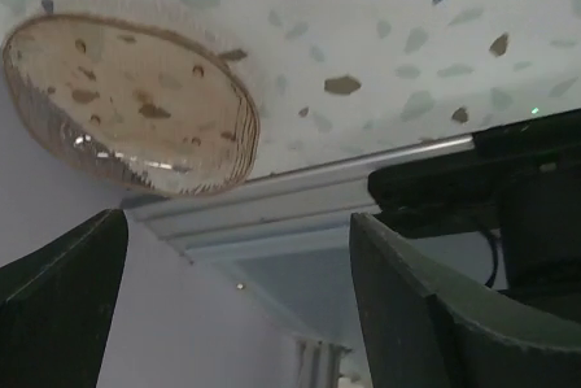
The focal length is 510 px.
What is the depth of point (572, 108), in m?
0.249
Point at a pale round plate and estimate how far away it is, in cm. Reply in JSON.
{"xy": [130, 105], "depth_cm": 30.3}
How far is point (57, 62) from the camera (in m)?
0.285
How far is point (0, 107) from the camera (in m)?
0.317
